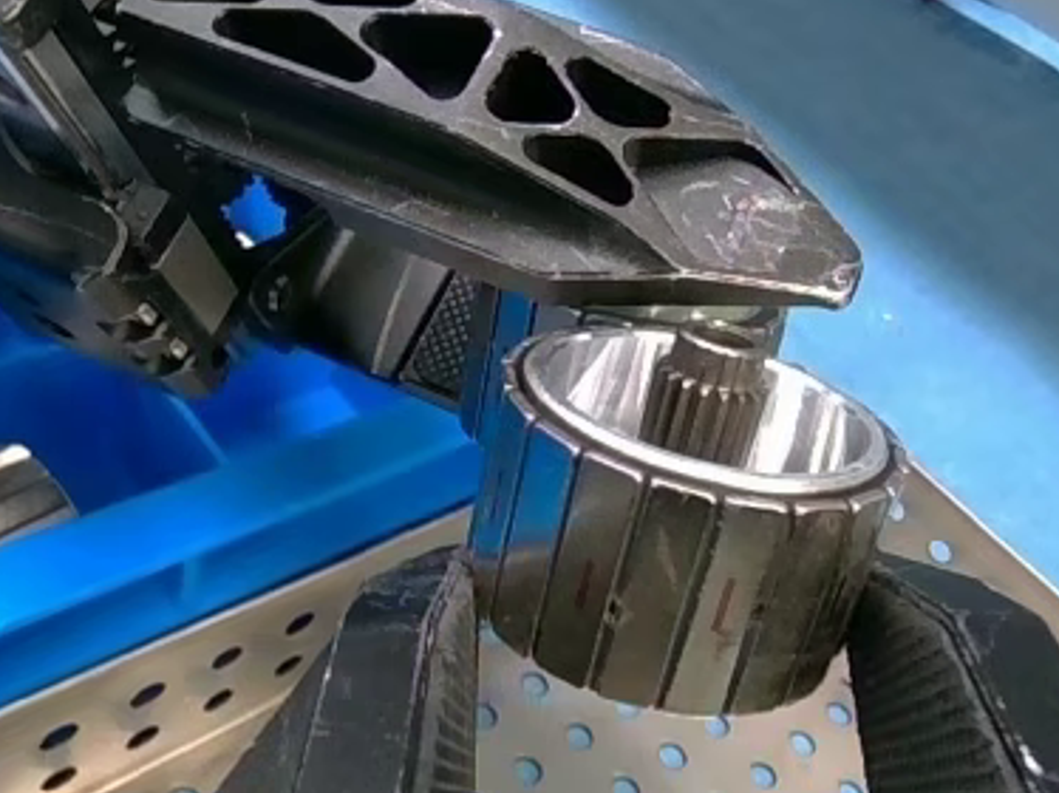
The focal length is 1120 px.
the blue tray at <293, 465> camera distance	7 in
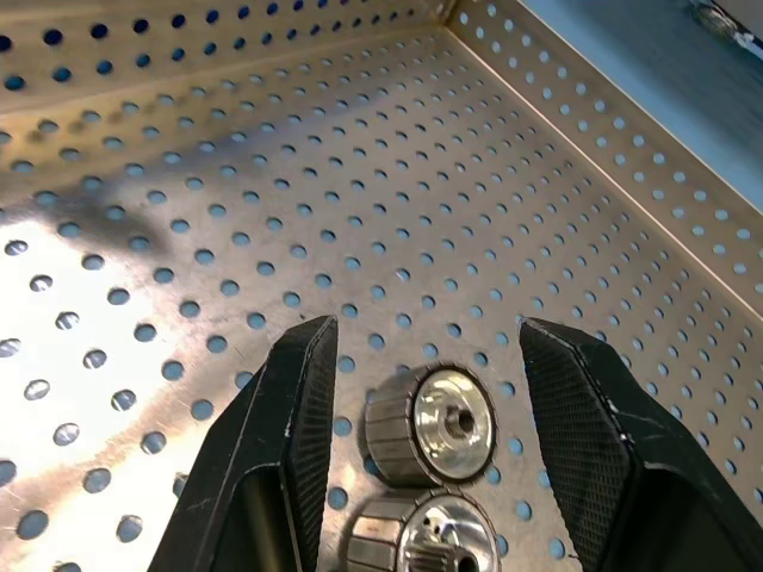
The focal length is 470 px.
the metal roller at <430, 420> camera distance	5 in
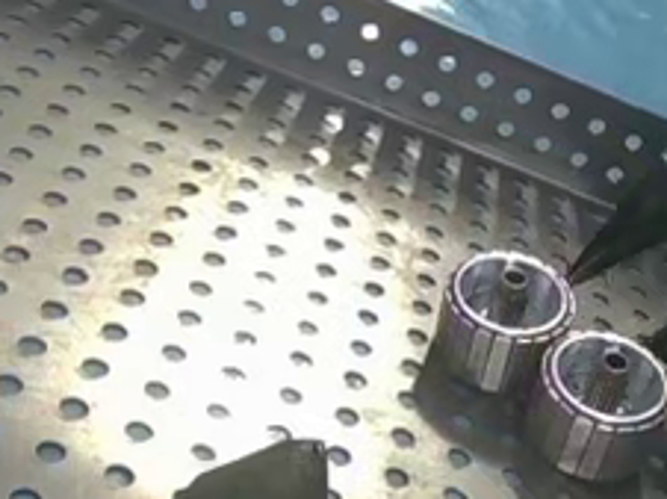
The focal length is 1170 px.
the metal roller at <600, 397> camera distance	12 in
